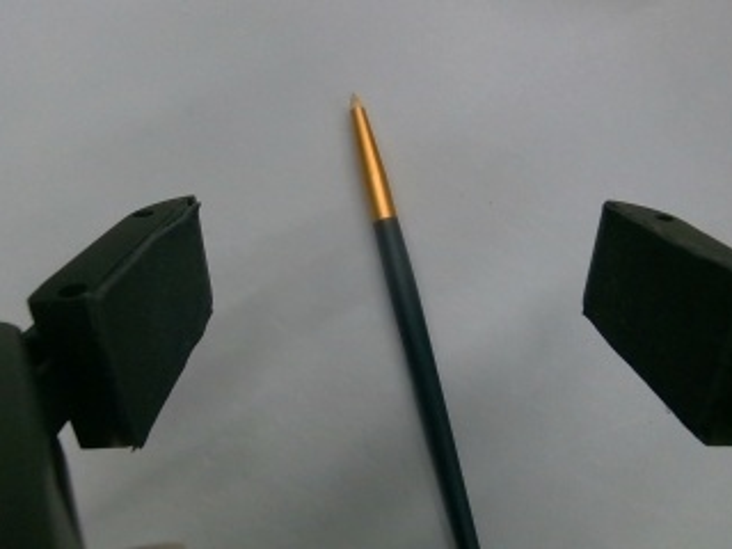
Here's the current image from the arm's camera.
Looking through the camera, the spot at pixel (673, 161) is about 163 mm away.
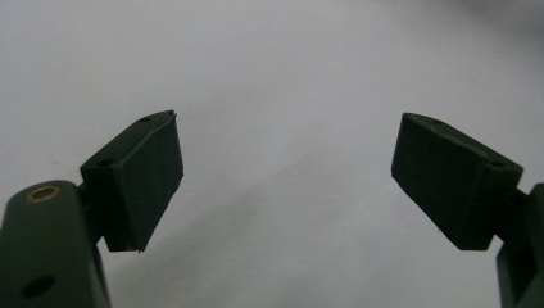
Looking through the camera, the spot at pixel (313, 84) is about 193 mm away.
